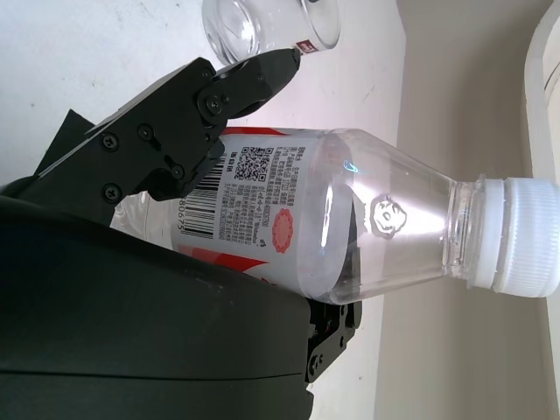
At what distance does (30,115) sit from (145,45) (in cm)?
7.9

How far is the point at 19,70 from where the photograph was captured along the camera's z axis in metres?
0.144

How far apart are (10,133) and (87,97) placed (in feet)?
0.129

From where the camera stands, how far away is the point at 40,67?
0.494ft

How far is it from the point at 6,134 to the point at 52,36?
0.050 metres

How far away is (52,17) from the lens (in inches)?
6.10

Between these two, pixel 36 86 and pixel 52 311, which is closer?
pixel 52 311

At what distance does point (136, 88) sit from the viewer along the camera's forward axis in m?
0.192

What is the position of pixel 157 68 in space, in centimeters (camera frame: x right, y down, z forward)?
(-7.8, -8.5, 20.4)

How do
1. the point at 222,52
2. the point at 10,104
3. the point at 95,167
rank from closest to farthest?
the point at 95,167 → the point at 10,104 → the point at 222,52

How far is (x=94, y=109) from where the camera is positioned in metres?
0.172

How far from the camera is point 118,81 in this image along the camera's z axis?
182mm

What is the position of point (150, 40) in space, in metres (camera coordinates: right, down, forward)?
(-0.080, -0.100, 0.200)

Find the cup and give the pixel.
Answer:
[262, 22]

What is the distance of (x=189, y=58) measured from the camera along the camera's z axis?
0.225m

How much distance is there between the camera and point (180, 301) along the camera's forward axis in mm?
61

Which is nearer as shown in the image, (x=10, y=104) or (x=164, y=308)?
(x=164, y=308)

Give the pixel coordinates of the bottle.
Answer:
(333, 227)
